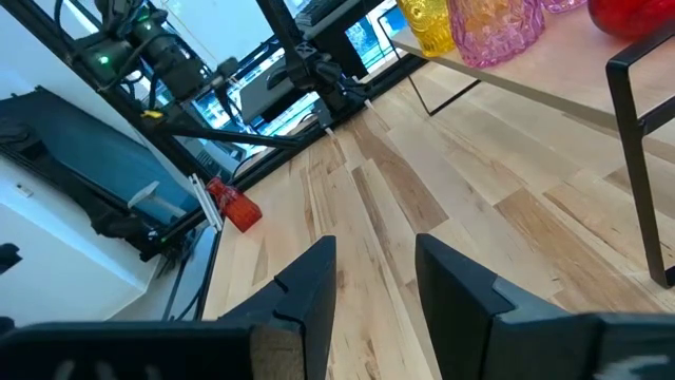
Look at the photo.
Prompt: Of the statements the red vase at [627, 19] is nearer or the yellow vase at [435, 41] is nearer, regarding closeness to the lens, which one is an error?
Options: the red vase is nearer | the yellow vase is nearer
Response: the yellow vase is nearer

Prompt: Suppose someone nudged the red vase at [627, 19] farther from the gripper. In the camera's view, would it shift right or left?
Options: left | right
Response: right

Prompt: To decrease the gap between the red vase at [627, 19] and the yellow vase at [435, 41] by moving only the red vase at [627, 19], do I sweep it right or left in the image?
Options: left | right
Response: left

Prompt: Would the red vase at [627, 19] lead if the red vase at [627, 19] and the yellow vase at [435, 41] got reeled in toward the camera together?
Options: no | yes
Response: yes

